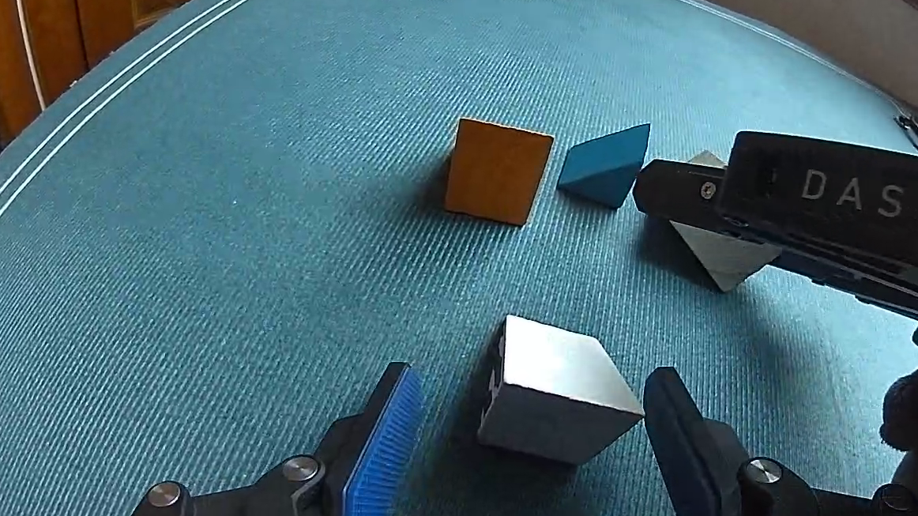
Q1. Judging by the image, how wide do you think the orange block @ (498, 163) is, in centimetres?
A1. 2.9

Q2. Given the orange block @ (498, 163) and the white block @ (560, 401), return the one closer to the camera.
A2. white block

